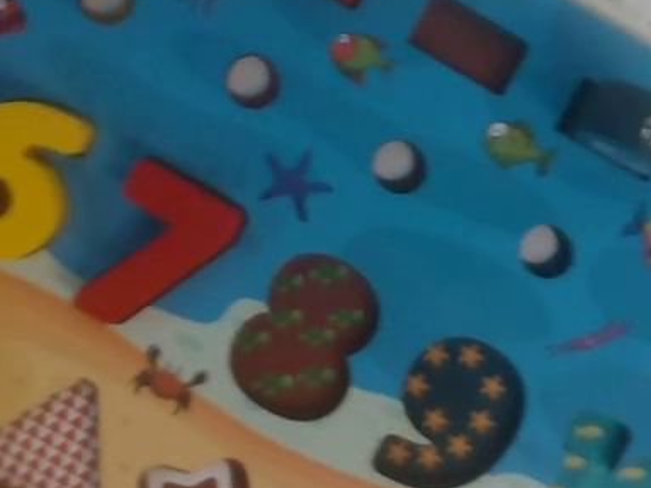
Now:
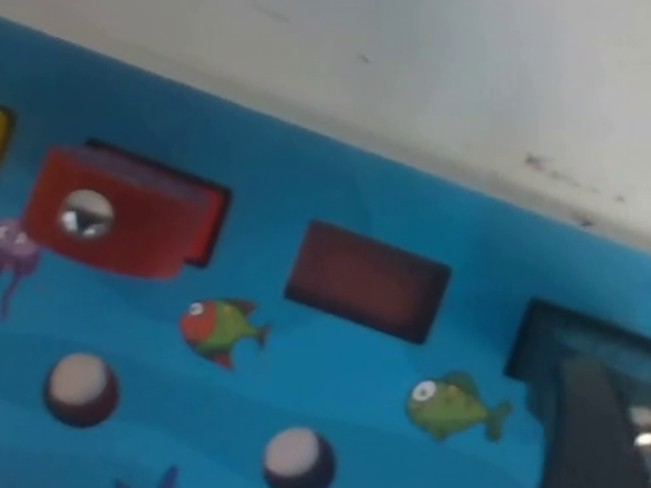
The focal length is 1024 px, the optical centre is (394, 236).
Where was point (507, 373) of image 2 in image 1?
[558, 129]
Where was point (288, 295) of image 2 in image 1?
[411, 41]
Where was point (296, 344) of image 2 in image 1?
[411, 78]
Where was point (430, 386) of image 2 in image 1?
[502, 127]
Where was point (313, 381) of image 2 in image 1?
[418, 108]
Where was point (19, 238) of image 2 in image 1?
out of view
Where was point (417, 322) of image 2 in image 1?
[499, 79]
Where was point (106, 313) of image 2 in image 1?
[279, 30]
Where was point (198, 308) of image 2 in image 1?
[345, 38]
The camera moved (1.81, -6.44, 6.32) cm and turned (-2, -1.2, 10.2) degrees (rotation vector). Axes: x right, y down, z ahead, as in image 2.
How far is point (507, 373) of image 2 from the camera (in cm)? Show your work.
Same point in image 1: (558, 129)
Lens distortion: small
With the camera's turn undone = (558, 129) rotated by (2, 1.2, -10.2) degrees = (556, 63)
Disparity in y = 63 - 373 = -310 px
Pixels from centre = 63 - 236 = -173 px
Depth = (focal length * move down - pixels from centre * move ahead) / disparity = (1024 * (-6.44) - (-173) * 6.32) / (-310) = (-6594.56 - (-1093.36)) / (-310) = -5501.2 / (-310) = 17.7 cm
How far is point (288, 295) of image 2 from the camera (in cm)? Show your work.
Same point in image 1: (411, 41)
Lens distortion: small
With the camera's turn undone = (411, 41) rotated by (2, 1.2, -10.2) degrees = (394, 2)
Disparity in y = 2 - 295 = -293 px
Pixels from centre = 2 - 236 = -234 px
Depth = (focal length * move down - pixels from centre * move ahead) / disparity = (1024 * (-6.44) - (-234) * 6.32) / (-293) = (-6594.56 - (-1478.88)) / (-293) = -5115.68 / (-293) = 17.5 cm
